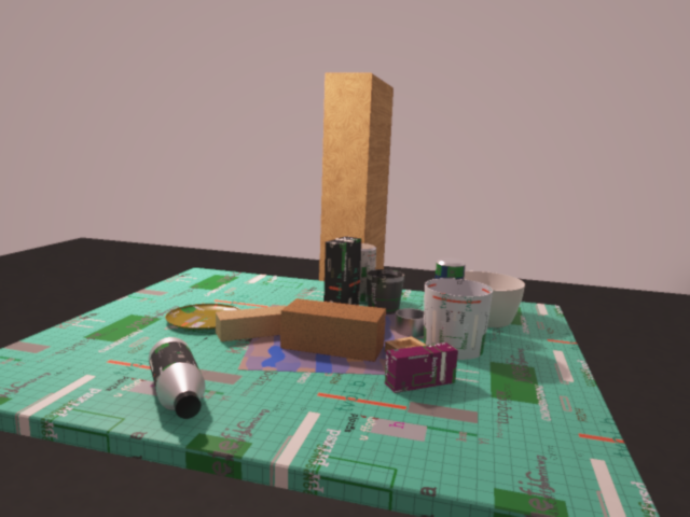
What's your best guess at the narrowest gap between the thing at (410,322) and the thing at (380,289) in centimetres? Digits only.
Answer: 6.4
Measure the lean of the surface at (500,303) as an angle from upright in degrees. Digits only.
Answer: 8
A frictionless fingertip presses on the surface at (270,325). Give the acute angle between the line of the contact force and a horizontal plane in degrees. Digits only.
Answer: 0
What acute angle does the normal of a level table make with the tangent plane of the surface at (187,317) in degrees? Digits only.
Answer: 88
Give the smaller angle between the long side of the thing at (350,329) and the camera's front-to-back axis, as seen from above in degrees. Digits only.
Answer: 75
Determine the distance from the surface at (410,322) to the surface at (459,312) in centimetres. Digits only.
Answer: 12.7
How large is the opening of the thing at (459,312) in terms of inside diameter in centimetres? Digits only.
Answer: 11.0
